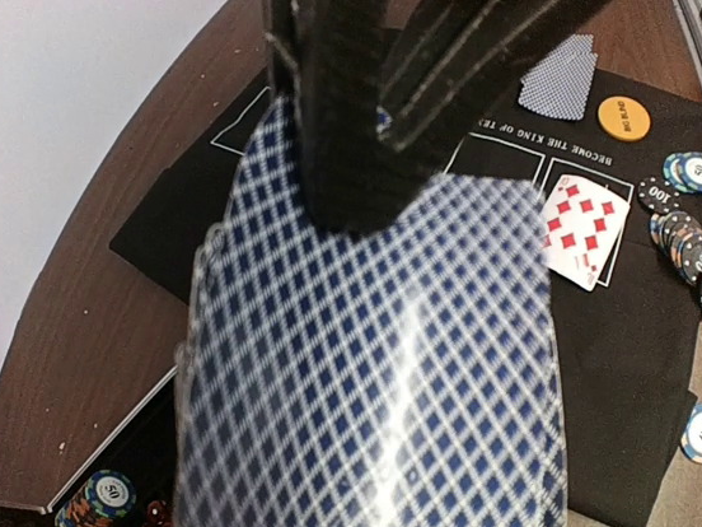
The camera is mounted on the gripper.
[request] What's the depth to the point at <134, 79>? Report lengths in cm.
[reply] 53.2 centimeters
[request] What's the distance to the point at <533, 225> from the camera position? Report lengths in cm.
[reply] 7.2 centimeters
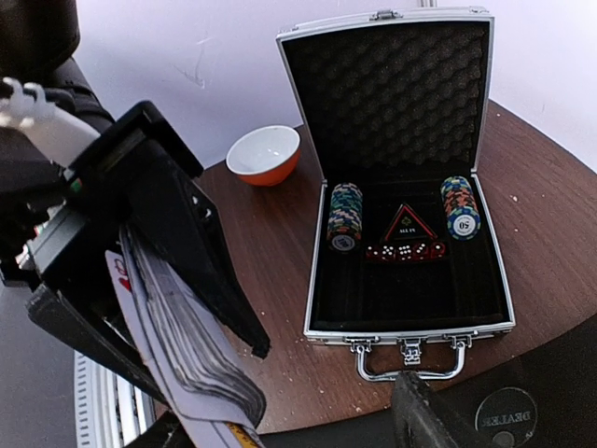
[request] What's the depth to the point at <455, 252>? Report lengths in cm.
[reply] 33.1 centimeters
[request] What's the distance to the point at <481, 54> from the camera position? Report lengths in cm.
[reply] 24.6 centimeters
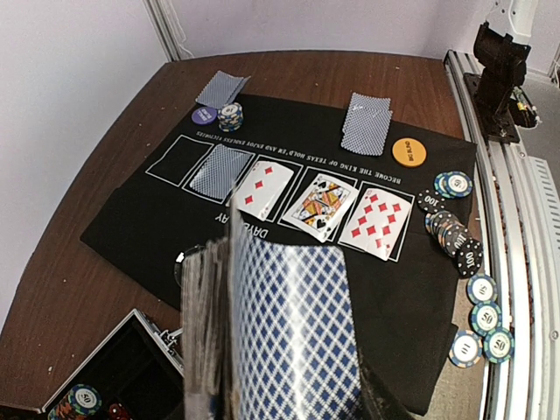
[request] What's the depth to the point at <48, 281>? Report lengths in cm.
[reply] 36.0 centimeters
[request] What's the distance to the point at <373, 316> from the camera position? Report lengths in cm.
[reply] 27.5 centimeters
